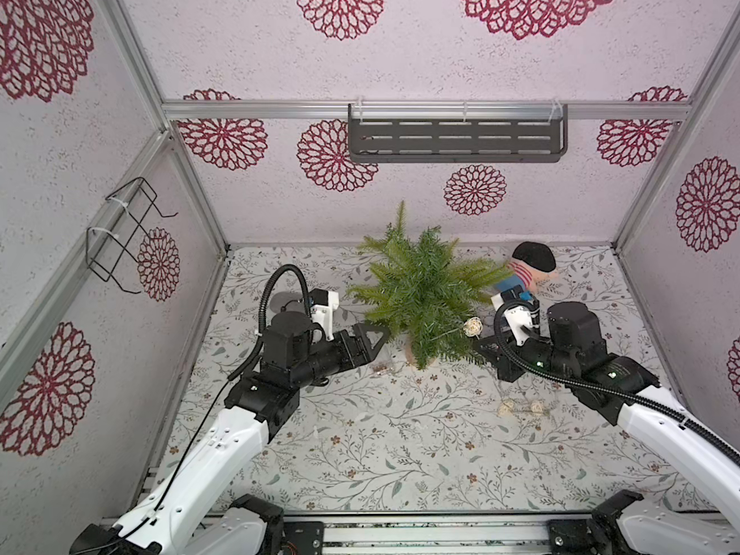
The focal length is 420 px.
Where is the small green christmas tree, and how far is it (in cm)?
(424, 292), 76.9 cm
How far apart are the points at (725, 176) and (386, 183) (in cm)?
76.1
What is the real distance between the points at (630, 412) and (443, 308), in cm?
32.4
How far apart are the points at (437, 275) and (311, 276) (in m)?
0.517
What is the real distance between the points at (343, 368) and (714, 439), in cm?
50.4
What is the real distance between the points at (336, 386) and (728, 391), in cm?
83.6
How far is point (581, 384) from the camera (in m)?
0.537
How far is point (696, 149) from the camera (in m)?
0.985
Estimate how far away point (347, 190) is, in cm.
114.1
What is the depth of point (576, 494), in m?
0.814
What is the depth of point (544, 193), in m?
1.159
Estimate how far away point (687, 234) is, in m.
1.009
